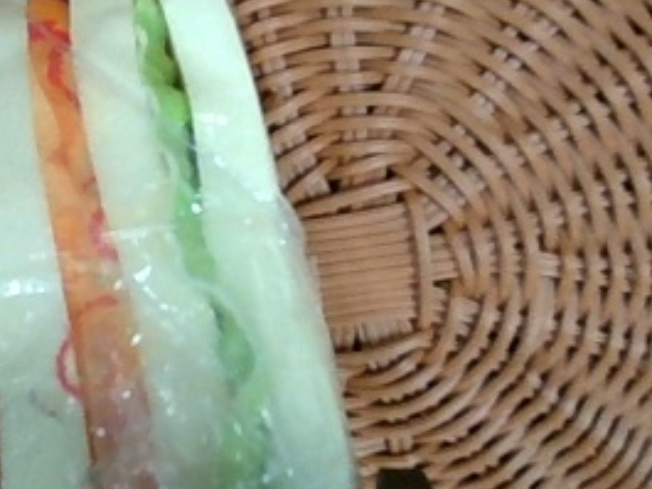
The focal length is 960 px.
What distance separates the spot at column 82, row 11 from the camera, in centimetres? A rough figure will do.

About 17 centimetres from the camera.

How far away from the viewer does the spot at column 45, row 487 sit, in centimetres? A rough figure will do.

That's 14 centimetres.

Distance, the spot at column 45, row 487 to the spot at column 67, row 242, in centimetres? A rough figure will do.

4 centimetres or so.

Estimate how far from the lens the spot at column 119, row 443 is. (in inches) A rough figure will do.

The spot at column 119, row 443 sits about 5 inches away.

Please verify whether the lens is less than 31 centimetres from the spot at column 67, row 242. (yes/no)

yes

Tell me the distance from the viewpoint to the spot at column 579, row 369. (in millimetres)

Around 224 millimetres.

